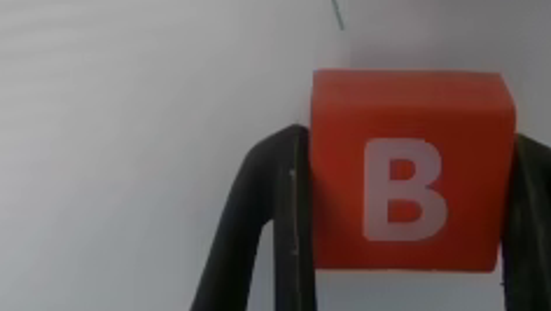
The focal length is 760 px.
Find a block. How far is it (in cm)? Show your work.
Location: (409, 129)
Edges: (413, 71), (413, 267)
Span in pixels = 267 - 71 = 196 px
Physical span ≈ 3.1 cm
Distance = focal length · physical span / span in pixels = 760 · 3.1 / 196 = 12.0 cm
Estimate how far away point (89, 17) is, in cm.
15.0
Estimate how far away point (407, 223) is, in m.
0.118
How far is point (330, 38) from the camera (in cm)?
15.2
